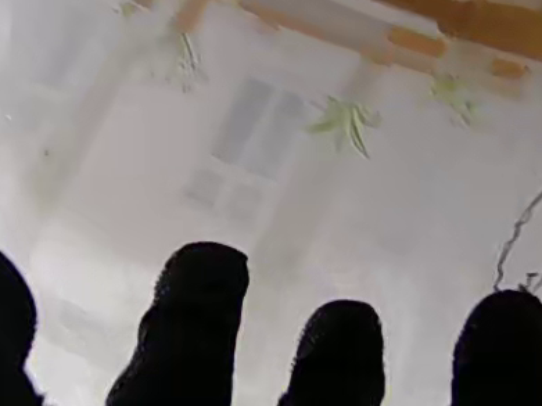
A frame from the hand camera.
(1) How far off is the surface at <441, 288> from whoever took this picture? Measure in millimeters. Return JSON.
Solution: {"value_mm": 676}
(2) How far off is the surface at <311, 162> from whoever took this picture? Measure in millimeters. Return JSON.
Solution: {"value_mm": 739}
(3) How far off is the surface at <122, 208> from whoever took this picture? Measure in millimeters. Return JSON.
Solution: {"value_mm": 771}
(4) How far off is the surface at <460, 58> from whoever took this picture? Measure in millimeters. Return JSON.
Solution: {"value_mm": 742}
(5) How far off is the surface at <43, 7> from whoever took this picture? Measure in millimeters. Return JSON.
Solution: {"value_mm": 840}
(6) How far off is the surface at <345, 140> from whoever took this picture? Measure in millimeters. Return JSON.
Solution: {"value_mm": 737}
